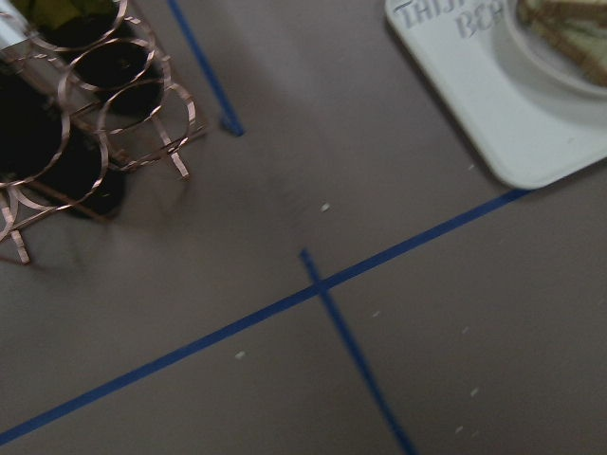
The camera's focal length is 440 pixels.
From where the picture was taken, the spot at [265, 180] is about 0.43 m away.
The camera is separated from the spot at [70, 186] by 0.38 m.
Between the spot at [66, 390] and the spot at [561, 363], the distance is 0.43 m.
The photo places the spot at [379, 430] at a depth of 0.37 m.
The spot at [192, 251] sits 0.42 m from the camera.
